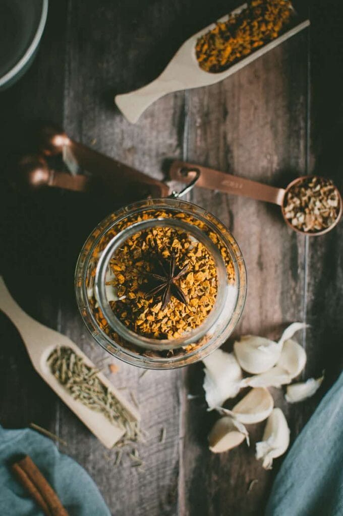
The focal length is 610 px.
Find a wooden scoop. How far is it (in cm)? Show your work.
Location: (190, 71)
Endpoints: (119, 106), (307, 20)
Size in pixels = √((307 - 119)² + (106 - 20)²) = 207 px
Real size ≈ 12.1 cm
Depth = focal length · real size / size in pixels = 610 · 12.1 / 207 = 35.7 cm
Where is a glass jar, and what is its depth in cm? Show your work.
Location: (103, 305)
Endpoints: (81, 314), (239, 251)
Size in pixels = √((239 - 81)² + (314 - 251)²) = 170 px
Real size ≈ 8.4 cm
Depth = focal length · real size / size in pixels = 610 · 8.4 / 170 = 30.1 cm
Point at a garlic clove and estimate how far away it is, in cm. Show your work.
Location: (273, 439)
Endpoints: (265, 469), (281, 410)
Size in pixels = √((281 - 265)² + (469 - 410)²) = 61 px
Real size ≈ 3.6 cm
Depth = focal length · real size / size in pixels = 610 · 3.6 / 61 = 36.0 cm
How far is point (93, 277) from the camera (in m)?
0.299
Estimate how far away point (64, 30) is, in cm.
36.2
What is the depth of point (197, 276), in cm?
29.1
